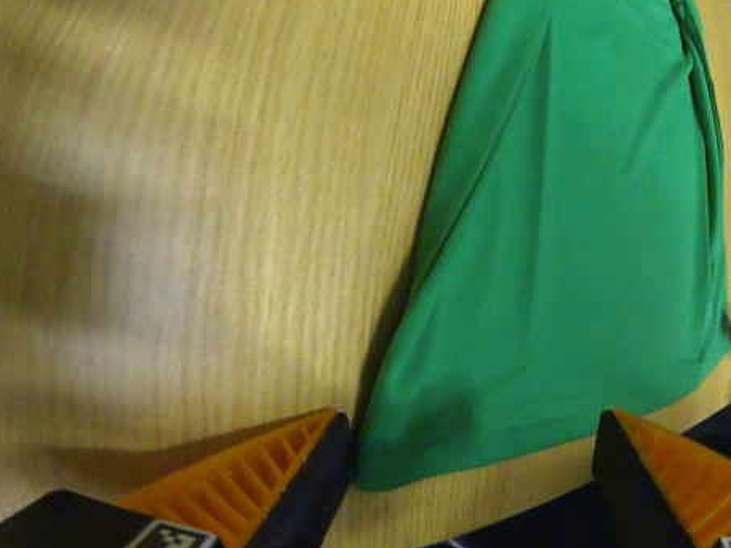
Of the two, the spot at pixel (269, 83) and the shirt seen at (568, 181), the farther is the shirt seen at (568, 181).
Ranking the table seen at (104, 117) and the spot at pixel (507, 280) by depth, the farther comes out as the spot at pixel (507, 280).
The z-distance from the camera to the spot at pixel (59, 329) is 10.4cm.
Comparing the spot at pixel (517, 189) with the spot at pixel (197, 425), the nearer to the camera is the spot at pixel (197, 425).
